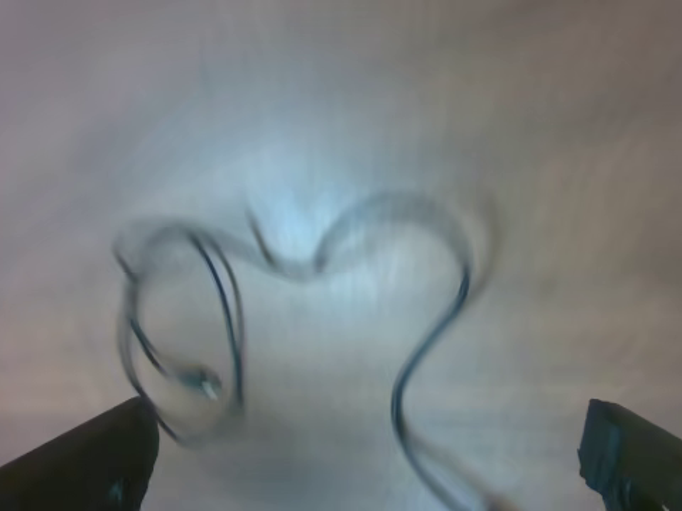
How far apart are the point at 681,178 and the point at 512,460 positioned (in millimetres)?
132

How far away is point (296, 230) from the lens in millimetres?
247

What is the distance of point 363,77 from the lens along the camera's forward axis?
21.3 cm

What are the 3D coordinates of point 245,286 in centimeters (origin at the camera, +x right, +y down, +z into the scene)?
(-5.5, 1.8, 27.4)

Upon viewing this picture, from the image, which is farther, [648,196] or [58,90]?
[58,90]

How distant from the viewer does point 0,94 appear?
41.3 centimetres

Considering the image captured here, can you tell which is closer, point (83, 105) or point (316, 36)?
point (316, 36)

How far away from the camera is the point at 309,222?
0.790 ft

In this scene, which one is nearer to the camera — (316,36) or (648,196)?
(648,196)

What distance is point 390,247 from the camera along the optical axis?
216mm

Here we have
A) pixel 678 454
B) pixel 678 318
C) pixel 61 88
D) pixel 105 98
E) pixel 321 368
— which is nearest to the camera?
pixel 678 454

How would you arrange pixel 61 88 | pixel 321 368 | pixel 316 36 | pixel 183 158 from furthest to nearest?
pixel 61 88 > pixel 183 158 > pixel 321 368 > pixel 316 36

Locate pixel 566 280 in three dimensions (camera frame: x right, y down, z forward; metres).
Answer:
(0.088, 0.010, 0.173)

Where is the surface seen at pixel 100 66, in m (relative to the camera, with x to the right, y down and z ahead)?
(-0.164, -0.130, 0.328)

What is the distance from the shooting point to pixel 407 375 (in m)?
0.219

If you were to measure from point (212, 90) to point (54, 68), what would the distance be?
17.5 centimetres

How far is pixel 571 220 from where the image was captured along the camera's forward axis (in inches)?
6.66

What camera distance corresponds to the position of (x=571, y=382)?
17.6cm

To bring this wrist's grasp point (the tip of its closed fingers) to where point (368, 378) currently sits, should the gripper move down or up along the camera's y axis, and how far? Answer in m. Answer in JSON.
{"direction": "down", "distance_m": 0.027}

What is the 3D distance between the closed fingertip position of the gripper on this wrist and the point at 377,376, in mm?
137

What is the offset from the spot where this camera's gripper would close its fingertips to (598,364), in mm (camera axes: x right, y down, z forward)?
(92, 7, 75)

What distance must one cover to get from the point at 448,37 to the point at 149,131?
0.672ft

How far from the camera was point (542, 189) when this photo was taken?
174mm

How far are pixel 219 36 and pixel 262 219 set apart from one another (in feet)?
0.343

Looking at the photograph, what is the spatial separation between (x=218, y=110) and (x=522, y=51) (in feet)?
0.557

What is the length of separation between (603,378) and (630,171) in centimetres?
7.9

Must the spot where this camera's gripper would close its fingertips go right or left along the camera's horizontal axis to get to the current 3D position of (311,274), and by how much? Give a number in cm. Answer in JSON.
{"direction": "left", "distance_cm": 2.2}
